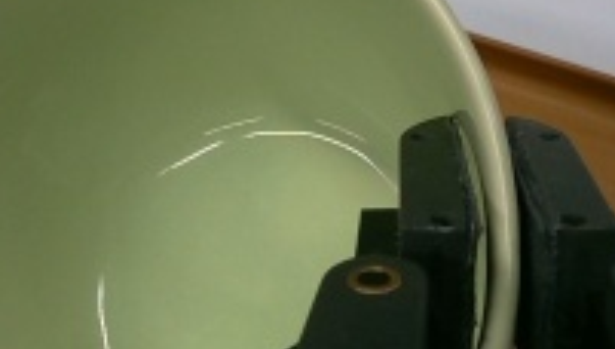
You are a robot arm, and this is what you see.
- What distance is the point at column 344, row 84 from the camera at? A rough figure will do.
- about 16cm
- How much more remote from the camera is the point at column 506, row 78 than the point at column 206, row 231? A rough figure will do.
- about 5cm
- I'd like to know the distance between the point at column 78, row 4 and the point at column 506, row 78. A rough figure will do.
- about 14cm
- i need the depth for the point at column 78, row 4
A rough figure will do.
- about 17cm
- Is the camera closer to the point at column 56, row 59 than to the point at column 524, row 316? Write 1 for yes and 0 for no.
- 0
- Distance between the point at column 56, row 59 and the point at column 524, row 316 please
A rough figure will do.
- about 14cm
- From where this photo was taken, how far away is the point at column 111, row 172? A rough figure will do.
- about 19cm
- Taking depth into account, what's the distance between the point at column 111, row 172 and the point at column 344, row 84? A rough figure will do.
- about 7cm
